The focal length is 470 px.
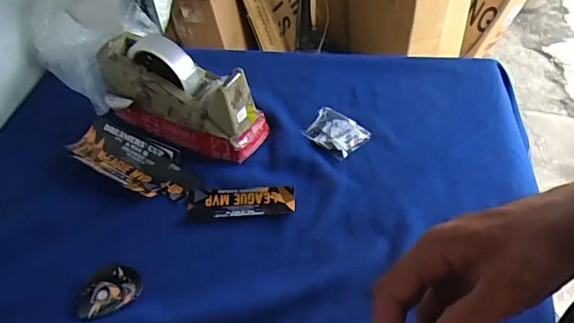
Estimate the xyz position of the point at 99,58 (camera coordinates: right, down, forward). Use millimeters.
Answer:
(-243, -134, 613)

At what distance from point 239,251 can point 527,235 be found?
12.01 inches

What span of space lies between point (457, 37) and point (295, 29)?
22.92 inches

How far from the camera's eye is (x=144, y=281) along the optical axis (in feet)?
1.602

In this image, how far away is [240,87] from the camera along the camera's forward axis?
0.555 metres

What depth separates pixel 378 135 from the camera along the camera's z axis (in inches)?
23.84

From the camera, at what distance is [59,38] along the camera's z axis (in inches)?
27.16

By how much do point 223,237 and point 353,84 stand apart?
29.9 cm

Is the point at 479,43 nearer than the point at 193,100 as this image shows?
No

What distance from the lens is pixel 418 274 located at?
0.999 feet

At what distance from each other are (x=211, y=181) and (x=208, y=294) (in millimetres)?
144

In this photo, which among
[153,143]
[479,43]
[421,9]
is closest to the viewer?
[153,143]

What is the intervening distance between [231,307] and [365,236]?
16.0 centimetres

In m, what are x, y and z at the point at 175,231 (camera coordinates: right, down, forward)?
(-0.125, 0.079, 0.530)

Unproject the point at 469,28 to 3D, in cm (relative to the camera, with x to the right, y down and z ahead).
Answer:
(80.3, -58.7, 207.7)

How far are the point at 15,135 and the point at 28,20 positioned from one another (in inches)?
7.02

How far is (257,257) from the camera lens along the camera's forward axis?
496 millimetres

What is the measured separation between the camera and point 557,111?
210.8cm

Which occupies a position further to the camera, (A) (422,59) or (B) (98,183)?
(A) (422,59)

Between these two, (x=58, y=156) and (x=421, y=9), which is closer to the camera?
(x=58, y=156)

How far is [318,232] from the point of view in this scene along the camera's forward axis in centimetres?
51.6

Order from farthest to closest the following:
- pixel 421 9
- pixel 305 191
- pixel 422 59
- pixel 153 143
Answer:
pixel 421 9
pixel 422 59
pixel 153 143
pixel 305 191

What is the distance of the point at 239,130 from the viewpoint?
0.577 m
